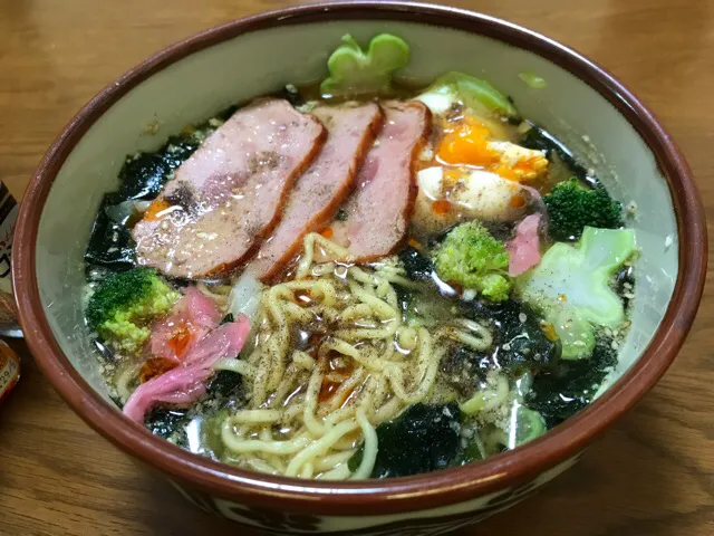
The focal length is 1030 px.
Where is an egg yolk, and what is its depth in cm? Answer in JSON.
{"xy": [468, 145], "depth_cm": 31.6}
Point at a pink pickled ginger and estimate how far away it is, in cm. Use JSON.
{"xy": [189, 371], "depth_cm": 27.0}
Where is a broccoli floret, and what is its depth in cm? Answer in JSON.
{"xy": [579, 287], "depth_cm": 28.5}
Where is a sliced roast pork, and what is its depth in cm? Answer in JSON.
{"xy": [229, 191], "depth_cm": 31.1}
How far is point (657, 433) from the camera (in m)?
0.28
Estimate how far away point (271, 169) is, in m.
0.32
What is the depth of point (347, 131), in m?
0.33
